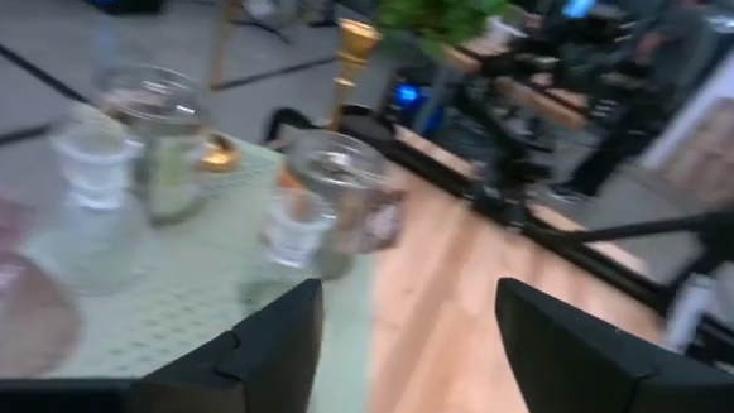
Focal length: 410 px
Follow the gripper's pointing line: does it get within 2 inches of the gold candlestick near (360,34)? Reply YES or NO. NO
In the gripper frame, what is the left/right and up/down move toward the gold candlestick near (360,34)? 0.9 inches left; 3.5 inches up
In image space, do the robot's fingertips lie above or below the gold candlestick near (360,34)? below
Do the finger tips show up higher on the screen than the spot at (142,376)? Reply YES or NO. YES
